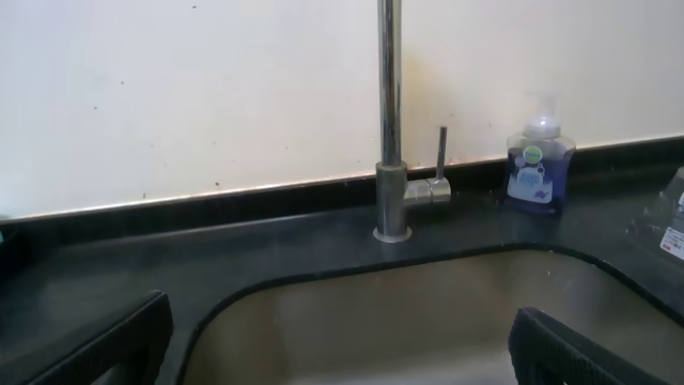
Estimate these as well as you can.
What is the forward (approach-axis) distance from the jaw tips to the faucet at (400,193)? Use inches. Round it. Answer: 12 inches.
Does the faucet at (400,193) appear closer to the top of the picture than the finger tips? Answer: Yes.
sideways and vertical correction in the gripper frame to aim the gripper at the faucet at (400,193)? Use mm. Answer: Right 66 millimetres and down 121 millimetres.
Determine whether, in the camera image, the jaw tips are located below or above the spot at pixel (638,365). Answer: Above.
